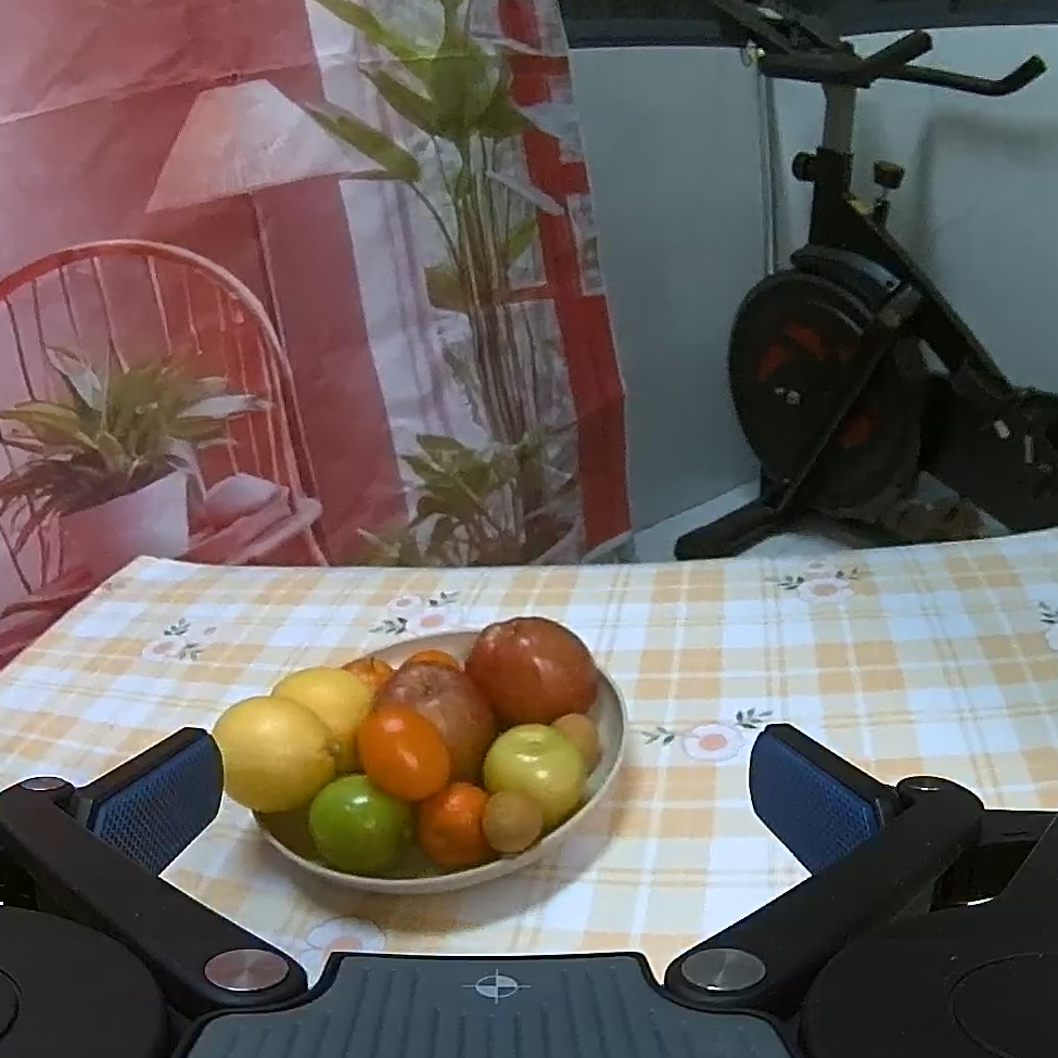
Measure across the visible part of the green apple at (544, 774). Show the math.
Actual size: about 4.7 cm
Endpoints: (494, 743), (581, 798)
Size in pixels = sqrt((581 - 494)^2 + (798 - 743)^2) = 103 px
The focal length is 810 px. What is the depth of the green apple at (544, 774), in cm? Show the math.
Distance = focal length * actual size / size in pixels = 810 * 4.7 / 103 = 37.0 cm
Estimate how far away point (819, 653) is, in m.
0.444
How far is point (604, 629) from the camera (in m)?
0.514
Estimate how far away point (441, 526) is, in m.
1.036
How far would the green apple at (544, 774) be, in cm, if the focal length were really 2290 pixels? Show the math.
Distance = focal length * actual size / size in pixels = 2290 * 4.7 / 103 = 104.5 cm
